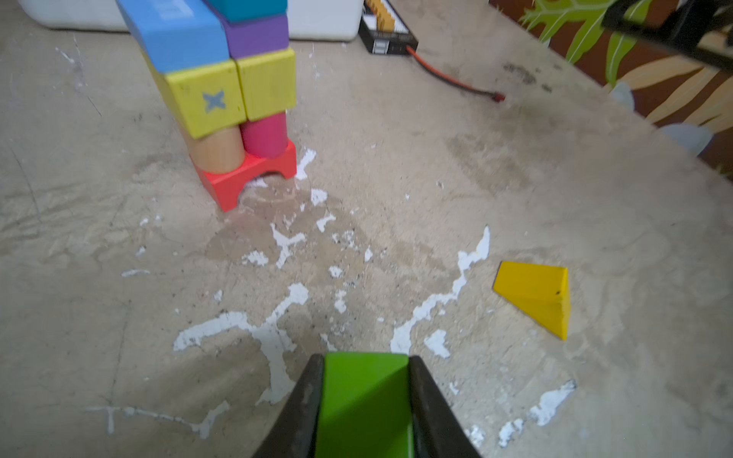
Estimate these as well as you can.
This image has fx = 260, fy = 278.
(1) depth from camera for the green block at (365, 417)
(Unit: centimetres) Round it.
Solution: The green block at (365, 417) sits about 7 centimetres away.
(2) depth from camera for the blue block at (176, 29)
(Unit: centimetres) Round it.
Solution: The blue block at (176, 29) sits about 10 centimetres away.
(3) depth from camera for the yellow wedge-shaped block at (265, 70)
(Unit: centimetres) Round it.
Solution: The yellow wedge-shaped block at (265, 70) sits about 13 centimetres away.
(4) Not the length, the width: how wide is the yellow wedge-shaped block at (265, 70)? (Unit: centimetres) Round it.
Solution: It's about 3 centimetres across.
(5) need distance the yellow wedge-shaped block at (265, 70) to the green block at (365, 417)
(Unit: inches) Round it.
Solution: About 6 inches apart.
